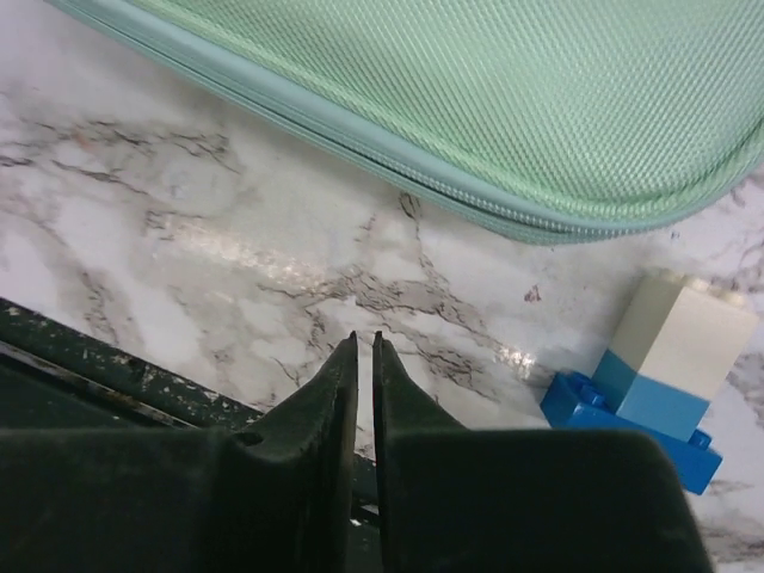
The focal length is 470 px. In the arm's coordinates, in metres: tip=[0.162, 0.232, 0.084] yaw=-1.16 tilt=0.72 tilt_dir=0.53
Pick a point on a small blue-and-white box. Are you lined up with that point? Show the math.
Small blue-and-white box: pixel (669, 376)
Going straight down, the gripper lands at: (387, 307)
Error right in the picture ~ 0.113 m
Error up in the picture ~ -0.020 m
Picture right, in the arm's axes = (cos(yaw), sin(yaw)) = (cos(-1.16), sin(-1.16)) = (0.399, -0.917)
Picture up, in the arm's axes = (-sin(yaw), cos(yaw)) = (0.917, 0.399)
Move = error right * picture right + error up * picture up = 0.113 * (0.399, -0.917) + (-0.020) * (0.917, 0.399) = (0.027, -0.112) m
Target = tip + move = (0.162, 0.232) + (0.027, -0.112) = (0.189, 0.120) m
Distance to move = sqrt(0.027**2 + (-0.112)**2) = 0.115 m
Lined up (within 0.02 m)? 0.115 >= 0.02, so no
